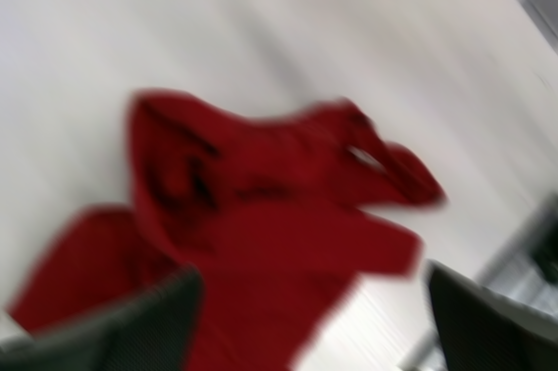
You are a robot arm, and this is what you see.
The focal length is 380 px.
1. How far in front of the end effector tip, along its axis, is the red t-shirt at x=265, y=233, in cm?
11.7 cm
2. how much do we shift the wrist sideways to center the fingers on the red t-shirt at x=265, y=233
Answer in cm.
4.0 cm left
